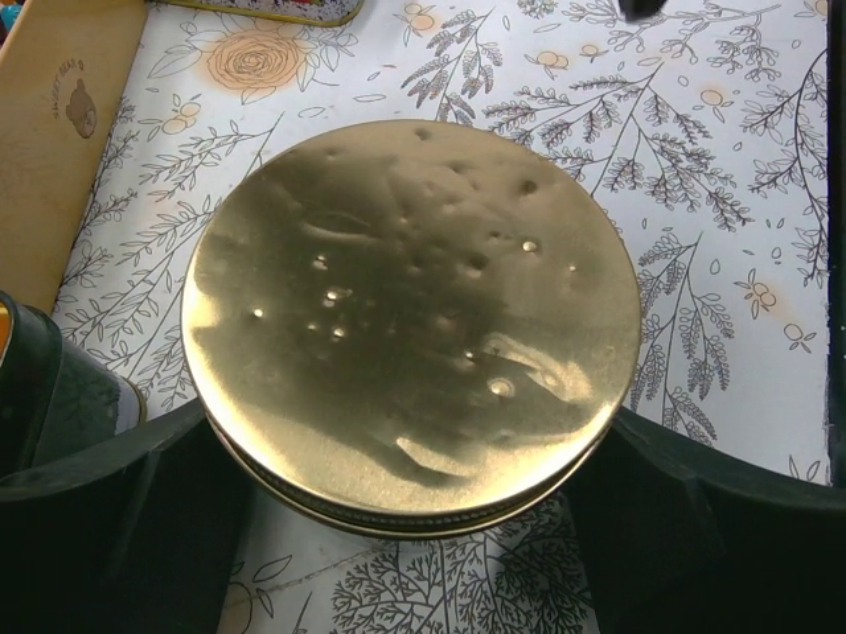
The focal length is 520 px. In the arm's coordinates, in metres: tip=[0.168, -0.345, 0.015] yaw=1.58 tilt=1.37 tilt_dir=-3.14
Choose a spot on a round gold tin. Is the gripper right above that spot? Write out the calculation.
Round gold tin: pixel (413, 307)
Going straight down, the gripper lands at: (407, 384)
Offset right in the picture ≈ 0.001 m
Offset up in the picture ≈ -0.010 m (measured parallel to the ground, though from here the point appears above the landing spot)
Picture right, in the arm's axes = (cos(yaw), sin(yaw)) = (cos(1.58), sin(1.58)) = (-0.009, 1.000)
Picture up, in the arm's axes = (-sin(yaw), cos(yaw)) = (-1.000, -0.009)
Move = offset right × picture right + offset up × picture up = 0.001 × (-0.009, 1.000) + (-0.010) × (-1.000, -0.009) = (0.010, 0.001) m
Goal = tip + move = (0.168, -0.345) + (0.010, 0.001) = (0.178, -0.344) m
Length of the move = √(0.010² + 0.001²) = 0.010 m
Lined up (within 0.02 m)? 0.010 < 0.02, so yes
